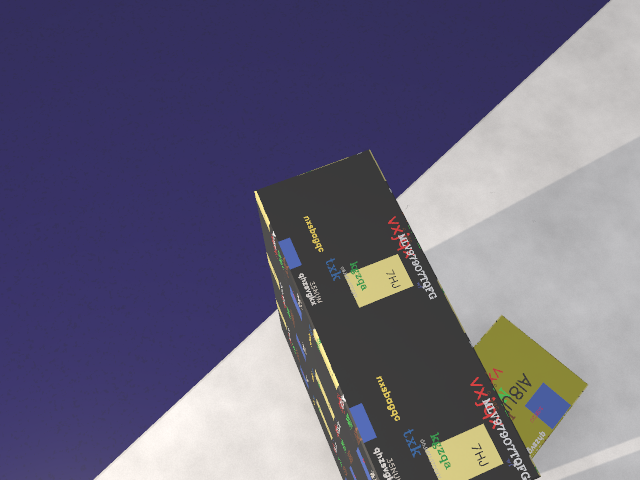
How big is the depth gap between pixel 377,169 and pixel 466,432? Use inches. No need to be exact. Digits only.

2

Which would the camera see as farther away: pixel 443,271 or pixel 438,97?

pixel 438,97

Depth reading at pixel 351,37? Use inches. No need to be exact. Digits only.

58

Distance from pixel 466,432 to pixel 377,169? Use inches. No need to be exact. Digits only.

5

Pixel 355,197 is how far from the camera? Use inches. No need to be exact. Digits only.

12

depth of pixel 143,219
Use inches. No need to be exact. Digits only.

50

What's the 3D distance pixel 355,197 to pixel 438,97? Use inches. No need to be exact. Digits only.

46

